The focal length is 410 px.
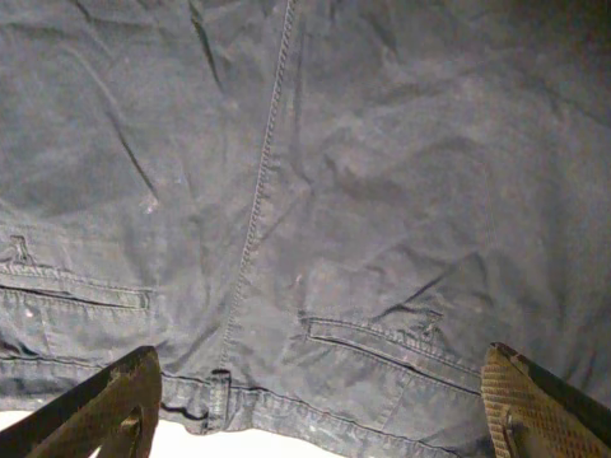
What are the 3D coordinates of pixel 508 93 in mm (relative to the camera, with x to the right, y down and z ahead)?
(105, -70, 209)

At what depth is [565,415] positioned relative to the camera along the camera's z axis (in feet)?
0.208

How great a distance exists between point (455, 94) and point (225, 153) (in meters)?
0.126

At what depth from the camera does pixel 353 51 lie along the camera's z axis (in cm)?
20.8

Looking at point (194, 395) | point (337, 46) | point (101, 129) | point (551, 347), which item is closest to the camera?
point (337, 46)

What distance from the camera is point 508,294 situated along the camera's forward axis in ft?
0.807

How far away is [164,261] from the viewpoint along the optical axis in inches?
9.96

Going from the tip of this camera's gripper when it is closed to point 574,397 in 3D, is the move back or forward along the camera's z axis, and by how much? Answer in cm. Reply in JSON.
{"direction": "back", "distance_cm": 2.7}

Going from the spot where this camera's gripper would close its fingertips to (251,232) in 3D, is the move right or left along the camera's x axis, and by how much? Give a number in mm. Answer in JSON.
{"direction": "left", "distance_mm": 34}

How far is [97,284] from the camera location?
26.1 centimetres

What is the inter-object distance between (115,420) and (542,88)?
0.231 metres

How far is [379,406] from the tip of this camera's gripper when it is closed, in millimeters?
208

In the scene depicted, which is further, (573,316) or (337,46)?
(573,316)

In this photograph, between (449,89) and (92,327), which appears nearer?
(449,89)

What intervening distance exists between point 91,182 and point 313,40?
5.82 inches

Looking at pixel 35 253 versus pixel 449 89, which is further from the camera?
pixel 35 253

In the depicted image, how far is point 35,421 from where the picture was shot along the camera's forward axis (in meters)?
0.063

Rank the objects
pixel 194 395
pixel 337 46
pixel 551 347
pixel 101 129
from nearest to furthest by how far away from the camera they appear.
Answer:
pixel 337 46 → pixel 101 129 → pixel 551 347 → pixel 194 395

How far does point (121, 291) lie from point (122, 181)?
0.235 ft

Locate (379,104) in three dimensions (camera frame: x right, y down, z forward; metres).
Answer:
(0.039, -0.065, 0.216)

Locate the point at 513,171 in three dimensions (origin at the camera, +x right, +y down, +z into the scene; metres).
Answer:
(0.114, -0.032, 0.222)

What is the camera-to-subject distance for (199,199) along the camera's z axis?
23.9 cm

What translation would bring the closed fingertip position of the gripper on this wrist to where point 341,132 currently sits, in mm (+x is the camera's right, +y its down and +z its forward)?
(17, -86, 127)

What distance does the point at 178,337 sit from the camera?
0.270 metres

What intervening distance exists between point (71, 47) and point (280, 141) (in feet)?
0.386

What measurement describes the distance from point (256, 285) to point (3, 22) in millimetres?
192

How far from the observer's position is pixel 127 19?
210mm
